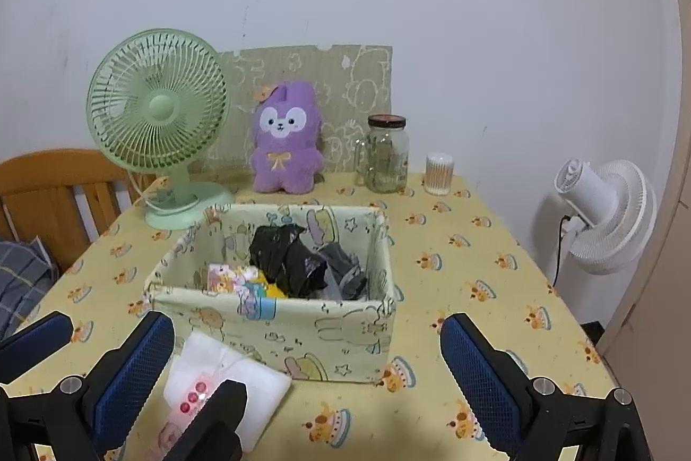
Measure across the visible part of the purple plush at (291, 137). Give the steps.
Physical size ≈ 12.1 cm
Endpoints: (255, 137), (318, 137)
Size in pixels = 318 - 255 = 63 px
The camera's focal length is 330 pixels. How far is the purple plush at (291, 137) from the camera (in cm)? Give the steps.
Depth = focal length * physical size / size in pixels = 330 * 12.1 / 63 = 63.4 cm
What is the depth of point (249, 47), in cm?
59.7
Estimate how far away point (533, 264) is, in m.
0.380
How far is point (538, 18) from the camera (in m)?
0.498
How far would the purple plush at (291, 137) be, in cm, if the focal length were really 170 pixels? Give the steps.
Depth = focal length * physical size / size in pixels = 170 * 12.1 / 63 = 32.7 cm
